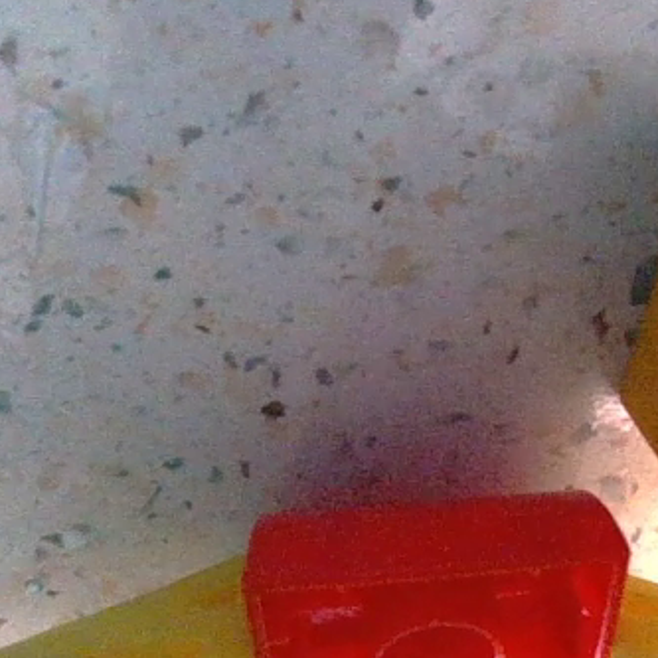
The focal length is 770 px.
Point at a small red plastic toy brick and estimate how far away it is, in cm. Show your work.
Position in the image: (433, 639)
Edge pixels: (255, 645), (609, 645)
Apparent size = 609 - 255 = 354 px
True size: about 3.1 cm
Depth = focal length * true size / apparent size = 770 * 3.1 / 354 = 6.7 cm
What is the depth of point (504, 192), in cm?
7.3
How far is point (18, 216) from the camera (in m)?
0.067
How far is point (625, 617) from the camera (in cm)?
7.5
